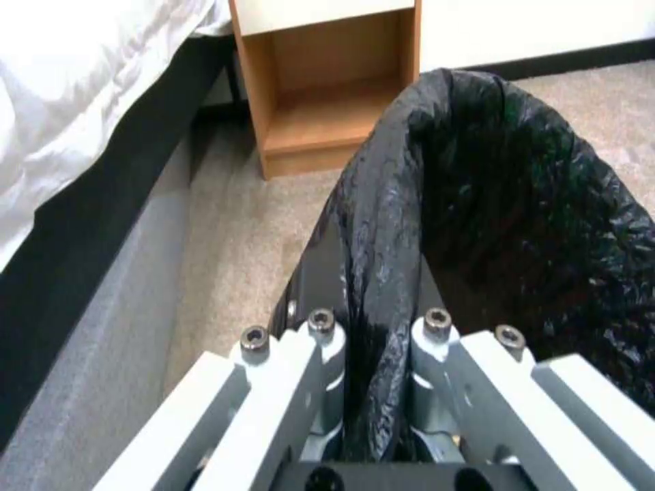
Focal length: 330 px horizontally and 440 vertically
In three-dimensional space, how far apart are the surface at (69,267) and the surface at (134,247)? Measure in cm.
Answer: approx. 12.9 centimetres
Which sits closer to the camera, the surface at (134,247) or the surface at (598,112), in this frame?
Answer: the surface at (134,247)
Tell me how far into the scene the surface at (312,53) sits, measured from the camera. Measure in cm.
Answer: approx. 102.5 centimetres
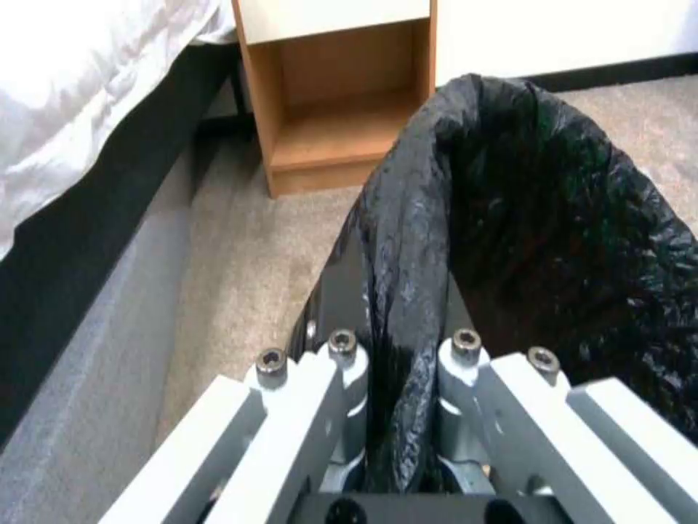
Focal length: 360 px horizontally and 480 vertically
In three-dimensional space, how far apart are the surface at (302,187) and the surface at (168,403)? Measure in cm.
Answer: approx. 48.0 centimetres
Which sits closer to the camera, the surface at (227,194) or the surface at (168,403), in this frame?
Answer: the surface at (168,403)
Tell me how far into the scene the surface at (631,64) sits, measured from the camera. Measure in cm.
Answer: approx. 100.7 centimetres
